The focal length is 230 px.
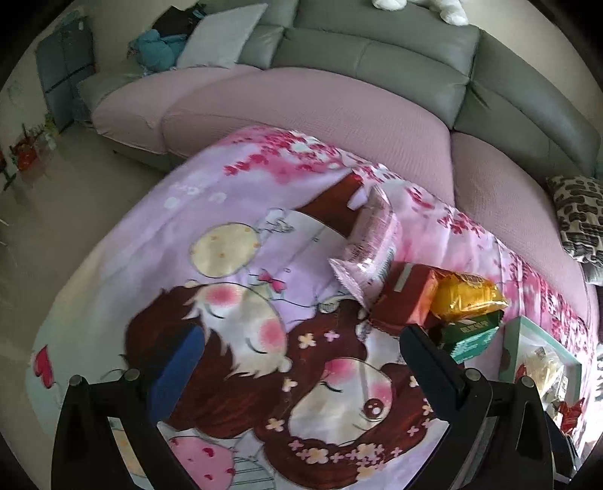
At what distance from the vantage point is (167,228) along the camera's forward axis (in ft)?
0.708

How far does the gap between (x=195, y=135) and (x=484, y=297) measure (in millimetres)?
629

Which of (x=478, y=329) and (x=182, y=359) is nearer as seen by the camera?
(x=182, y=359)

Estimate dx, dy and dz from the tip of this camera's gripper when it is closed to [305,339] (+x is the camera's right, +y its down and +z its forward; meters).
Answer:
(0.004, 0.030, 0.052)

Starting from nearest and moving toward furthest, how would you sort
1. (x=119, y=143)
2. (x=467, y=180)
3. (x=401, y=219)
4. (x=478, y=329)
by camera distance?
(x=478, y=329)
(x=401, y=219)
(x=467, y=180)
(x=119, y=143)

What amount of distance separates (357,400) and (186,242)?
0.212m

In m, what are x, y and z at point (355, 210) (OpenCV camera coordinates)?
(0.061, -0.055, 0.250)

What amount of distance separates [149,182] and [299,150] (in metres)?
0.877

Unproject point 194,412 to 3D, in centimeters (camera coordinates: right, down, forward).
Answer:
(-8.3, 11.9, 13.8)

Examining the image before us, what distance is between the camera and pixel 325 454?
134 millimetres

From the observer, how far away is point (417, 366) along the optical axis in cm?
8.5

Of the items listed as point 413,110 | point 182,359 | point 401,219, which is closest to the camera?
point 182,359

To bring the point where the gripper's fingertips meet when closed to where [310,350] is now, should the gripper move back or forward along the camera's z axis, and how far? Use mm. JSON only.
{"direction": "forward", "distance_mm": 48}

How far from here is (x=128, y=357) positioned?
5.71 inches

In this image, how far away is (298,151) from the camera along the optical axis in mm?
309

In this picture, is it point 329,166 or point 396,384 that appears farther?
point 329,166

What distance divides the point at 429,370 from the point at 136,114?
917 millimetres

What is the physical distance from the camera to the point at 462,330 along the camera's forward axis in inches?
6.32

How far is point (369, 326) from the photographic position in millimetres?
194

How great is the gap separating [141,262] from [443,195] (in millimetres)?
465

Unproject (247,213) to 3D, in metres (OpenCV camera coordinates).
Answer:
(-0.055, -0.047, 0.232)

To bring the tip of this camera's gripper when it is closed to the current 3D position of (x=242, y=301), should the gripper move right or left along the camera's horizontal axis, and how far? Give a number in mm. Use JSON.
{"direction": "left", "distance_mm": 49}

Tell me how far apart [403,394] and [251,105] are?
1.872ft

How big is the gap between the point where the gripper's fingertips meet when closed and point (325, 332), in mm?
65

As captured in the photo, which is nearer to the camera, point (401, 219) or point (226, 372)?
point (226, 372)

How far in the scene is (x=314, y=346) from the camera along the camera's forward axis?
18.1 cm

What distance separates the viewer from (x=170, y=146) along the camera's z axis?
20.93 inches
